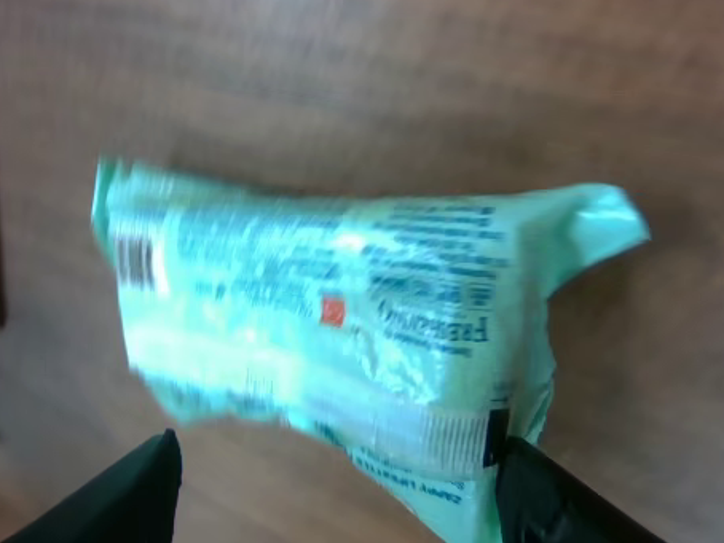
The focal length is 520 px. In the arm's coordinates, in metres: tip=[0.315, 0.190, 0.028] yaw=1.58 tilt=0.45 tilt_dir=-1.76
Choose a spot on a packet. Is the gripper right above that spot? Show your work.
Packet: pixel (334, 317)
Spot straight below the gripper: (349, 443)
Gap right in the picture ~ -0.005 m
Gap up in the picture ~ 0.024 m
Picture right, in the arm's axes = (cos(yaw), sin(yaw)) = (cos(1.58), sin(1.58)) = (-0.009, 1.000)
Picture up, in the arm's axes = (-sin(yaw), cos(yaw)) = (-1.000, -0.009)
Move = gap right * picture right + gap up * picture up = -0.005 * (-0.009, 1.000) + 0.024 * (-1.000, -0.009) = (-0.024, -0.005) m
Target = tip + move = (0.315, 0.190) + (-0.024, -0.005) = (0.291, 0.185) m
Distance to move = sqrt((-0.024)**2 + (-0.005)**2) = 0.025 m
Lined up (within 0.02 m)? 0.025 >= 0.02, so no
